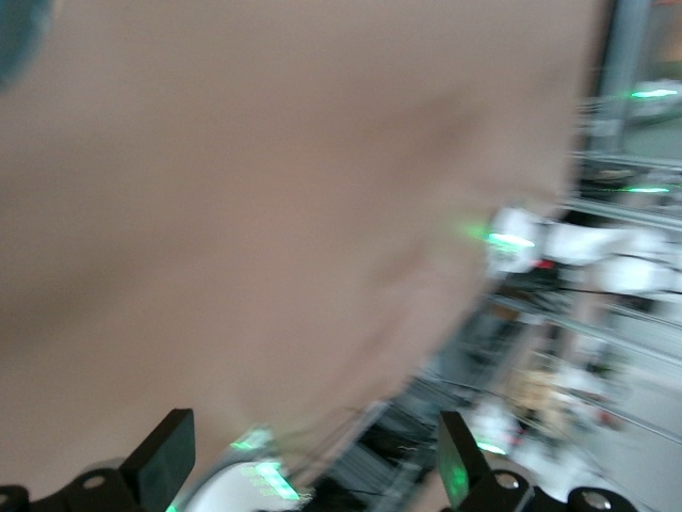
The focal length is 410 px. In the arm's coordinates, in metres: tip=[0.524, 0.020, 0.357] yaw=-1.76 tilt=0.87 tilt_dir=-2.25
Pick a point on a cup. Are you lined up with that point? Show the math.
Cup: pixel (19, 36)
Spot straight below the gripper: (61, 217)
Error right in the picture ≈ 0.013 m, ignoring height (the point only appears left of the landing spot because of the viewpoint)
Error up in the picture ≈ 0.149 m
Picture right, in the arm's axes = (cos(yaw), sin(yaw)) = (cos(-1.76), sin(-1.76)) = (-0.188, -0.982)
Picture up, in the arm's axes = (-sin(yaw), cos(yaw)) = (0.982, -0.188)
Move = error right × picture right + error up × picture up = 0.013 × (-0.188, -0.982) + 0.149 × (0.982, -0.188) = (0.144, -0.041) m
New position = tip + move = (0.524, 0.020) + (0.144, -0.041) = (0.668, -0.021) m
Length of the move = √(0.144² + (-0.041)²) = 0.150 m
Lined up (within 0.02 m)? 0.150 ≥ 0.02, so no
